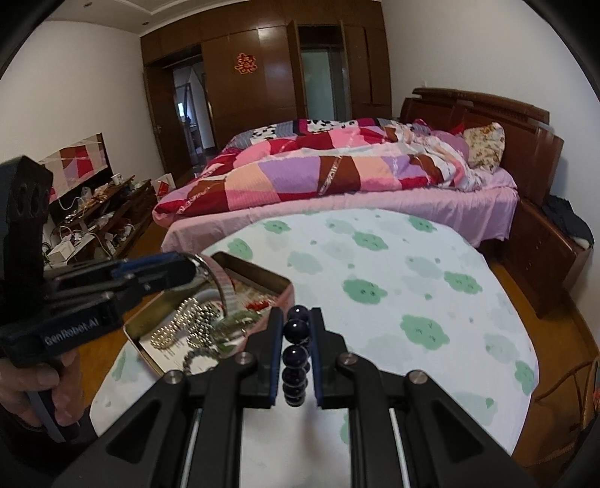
For this image, determine the depth of the round table at [413, 282]. Use cm. Answer in a sentence. (Use null if it's out of view.) Answer: It's roughly 31.2cm from the lens.
What's the depth of the spot at pixel [386, 170] in this frame? Use cm. Answer in a sentence. Answer: Its depth is about 92.4cm.
Where in the image do you see a bed, and how far from the camera (in cm)? (Use null if it's out of view.) Answer: [338, 176], 89.1cm
Is an open tin box in the frame? (yes/no) Answer: yes
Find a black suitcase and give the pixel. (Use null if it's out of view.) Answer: null
